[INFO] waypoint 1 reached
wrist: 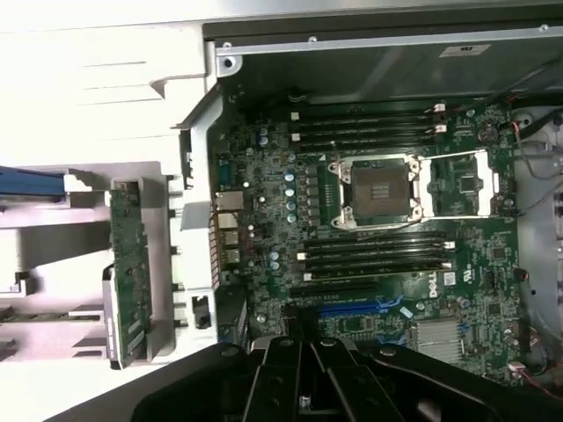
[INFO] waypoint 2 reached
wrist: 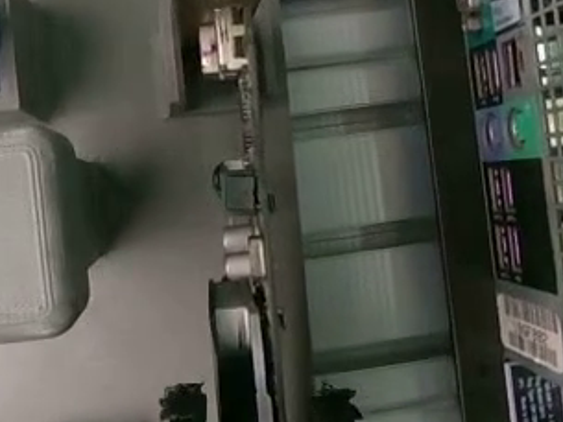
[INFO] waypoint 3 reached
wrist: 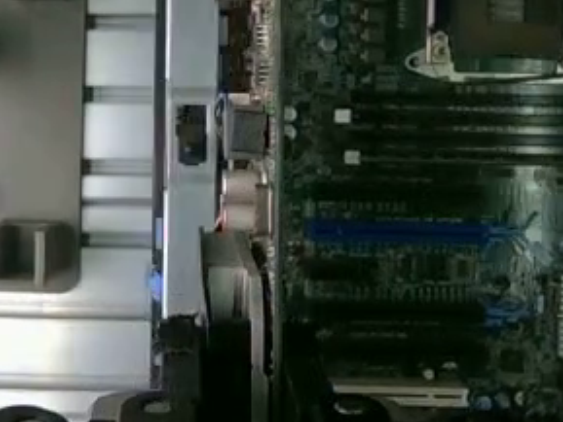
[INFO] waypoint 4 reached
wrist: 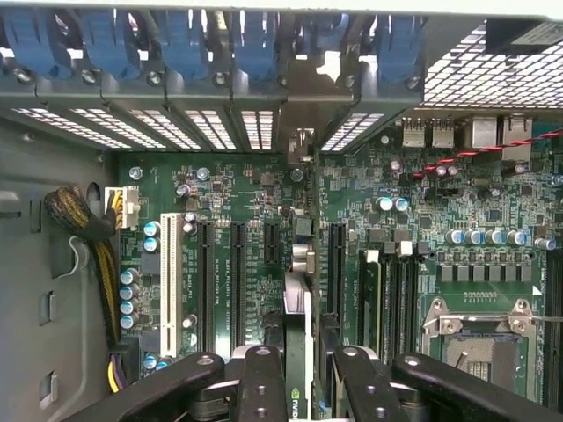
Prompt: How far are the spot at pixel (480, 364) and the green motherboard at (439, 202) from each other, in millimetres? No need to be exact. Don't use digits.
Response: One hundred nine millimetres

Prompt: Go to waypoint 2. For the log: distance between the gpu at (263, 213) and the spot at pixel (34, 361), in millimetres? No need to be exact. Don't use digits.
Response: One hundred thirteen millimetres

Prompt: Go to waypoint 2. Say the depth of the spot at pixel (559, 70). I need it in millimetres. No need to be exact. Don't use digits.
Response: One hundred eighty-two millimetres

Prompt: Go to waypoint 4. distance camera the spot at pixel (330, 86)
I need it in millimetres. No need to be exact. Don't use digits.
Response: One hundred eleven millimetres

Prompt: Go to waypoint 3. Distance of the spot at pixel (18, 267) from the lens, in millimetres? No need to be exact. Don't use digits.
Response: Three hundred eighty-seven millimetres

